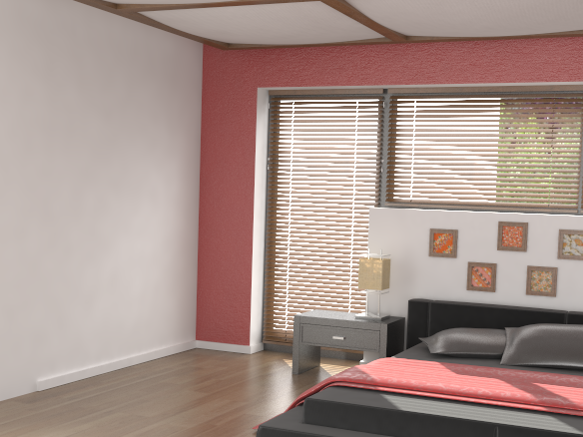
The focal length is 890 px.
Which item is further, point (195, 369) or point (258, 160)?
point (258, 160)

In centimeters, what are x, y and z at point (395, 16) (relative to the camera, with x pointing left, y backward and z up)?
(-62, -528, 119)

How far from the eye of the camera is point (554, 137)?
6180mm

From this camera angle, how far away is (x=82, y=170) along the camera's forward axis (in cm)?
585

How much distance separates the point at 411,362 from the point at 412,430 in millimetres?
1068

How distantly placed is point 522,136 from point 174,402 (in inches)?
120

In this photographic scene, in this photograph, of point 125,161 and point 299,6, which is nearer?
point 299,6

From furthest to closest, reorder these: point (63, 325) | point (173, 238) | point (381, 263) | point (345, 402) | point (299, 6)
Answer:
point (173, 238)
point (381, 263)
point (63, 325)
point (299, 6)
point (345, 402)

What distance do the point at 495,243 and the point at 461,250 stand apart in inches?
9.6

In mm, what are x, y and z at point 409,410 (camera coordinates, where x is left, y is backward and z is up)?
(-541, -4002, -879)

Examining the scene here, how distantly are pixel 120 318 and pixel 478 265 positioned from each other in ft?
8.37

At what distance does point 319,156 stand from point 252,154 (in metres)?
0.53

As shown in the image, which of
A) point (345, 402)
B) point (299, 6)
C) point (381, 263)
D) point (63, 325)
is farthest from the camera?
point (381, 263)

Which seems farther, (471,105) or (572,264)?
(471,105)

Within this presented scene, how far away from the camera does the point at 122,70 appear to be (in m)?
6.21

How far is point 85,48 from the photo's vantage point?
19.2 ft

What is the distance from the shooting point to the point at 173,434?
461 cm

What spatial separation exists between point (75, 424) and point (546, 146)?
3.68 m

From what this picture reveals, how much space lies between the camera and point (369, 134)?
678cm

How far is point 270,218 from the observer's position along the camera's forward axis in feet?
23.4

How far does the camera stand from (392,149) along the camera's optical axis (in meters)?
6.69

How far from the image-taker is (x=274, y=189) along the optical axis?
716 centimetres

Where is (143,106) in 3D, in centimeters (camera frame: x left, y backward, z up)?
(107, -645, 81)
